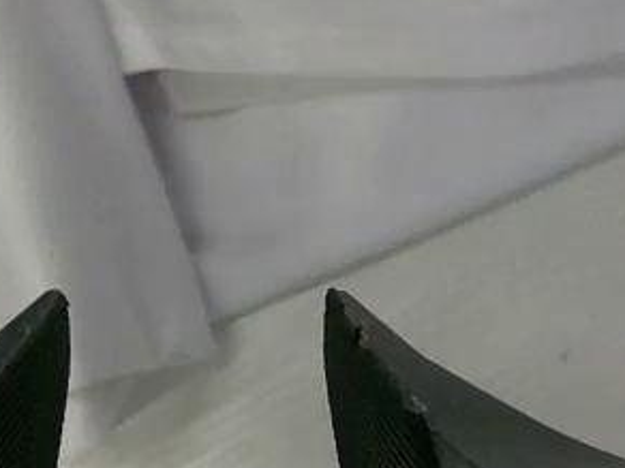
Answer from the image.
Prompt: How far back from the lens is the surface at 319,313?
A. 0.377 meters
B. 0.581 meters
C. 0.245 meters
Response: C. 0.245 meters

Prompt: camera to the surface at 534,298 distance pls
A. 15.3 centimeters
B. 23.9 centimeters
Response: B. 23.9 centimeters

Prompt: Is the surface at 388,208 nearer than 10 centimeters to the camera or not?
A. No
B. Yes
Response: A. No

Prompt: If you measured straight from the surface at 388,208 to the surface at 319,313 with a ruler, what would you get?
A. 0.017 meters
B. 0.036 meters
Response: B. 0.036 meters

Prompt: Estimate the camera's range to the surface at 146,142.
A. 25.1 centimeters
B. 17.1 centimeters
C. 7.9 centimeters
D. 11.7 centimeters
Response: A. 25.1 centimeters

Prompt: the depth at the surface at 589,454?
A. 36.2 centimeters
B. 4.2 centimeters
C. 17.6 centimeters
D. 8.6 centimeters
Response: D. 8.6 centimeters

